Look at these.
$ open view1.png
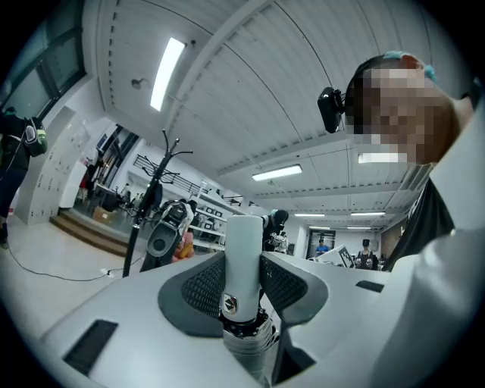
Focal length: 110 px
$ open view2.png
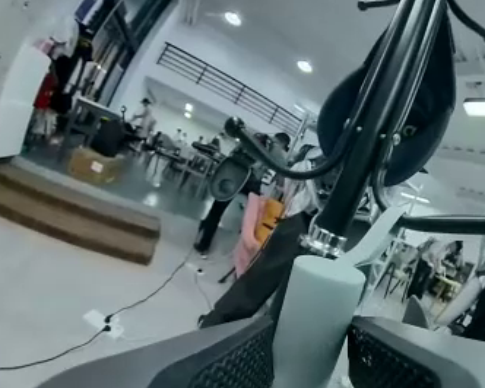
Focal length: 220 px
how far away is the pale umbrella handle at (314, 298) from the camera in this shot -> 9 centimetres.
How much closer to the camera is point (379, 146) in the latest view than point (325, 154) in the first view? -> 165 centimetres.
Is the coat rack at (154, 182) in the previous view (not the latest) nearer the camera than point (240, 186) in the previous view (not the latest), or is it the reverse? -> The coat rack at (154, 182) in the previous view (not the latest).
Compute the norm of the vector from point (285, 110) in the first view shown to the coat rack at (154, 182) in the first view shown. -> 183 centimetres.
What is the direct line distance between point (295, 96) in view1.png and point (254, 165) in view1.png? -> 165 centimetres.
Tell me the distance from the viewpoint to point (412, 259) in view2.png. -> 300 centimetres.
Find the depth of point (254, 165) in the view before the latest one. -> 263 centimetres.
